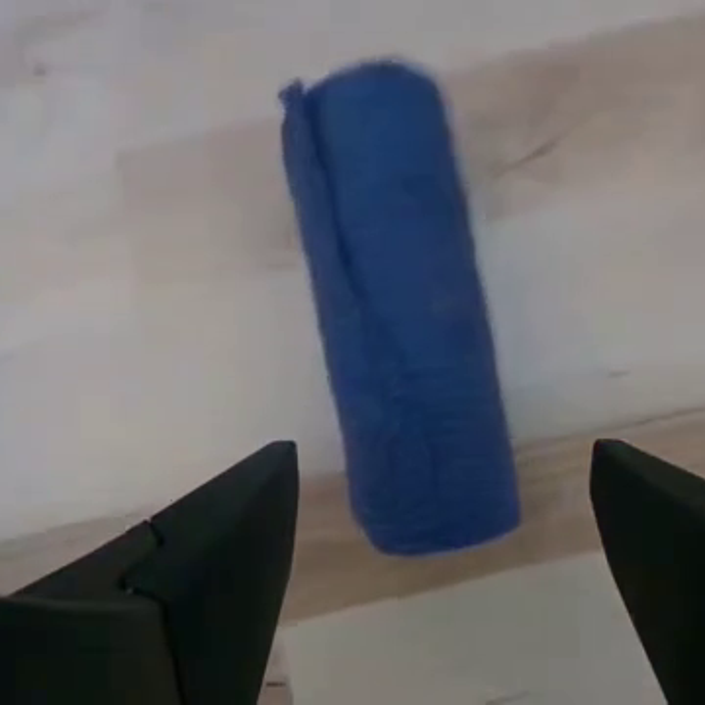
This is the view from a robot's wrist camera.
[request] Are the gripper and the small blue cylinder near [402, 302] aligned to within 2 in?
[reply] Yes.
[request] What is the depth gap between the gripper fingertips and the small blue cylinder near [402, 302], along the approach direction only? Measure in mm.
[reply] 38 mm.
